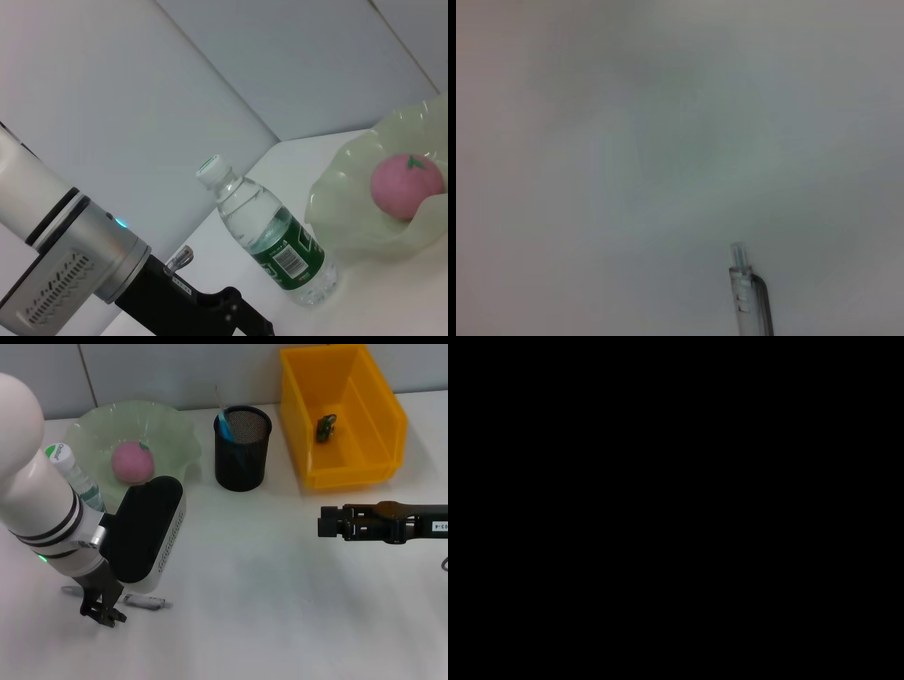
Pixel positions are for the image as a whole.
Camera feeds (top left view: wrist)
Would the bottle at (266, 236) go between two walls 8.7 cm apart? yes
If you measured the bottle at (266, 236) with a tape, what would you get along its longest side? 18 cm
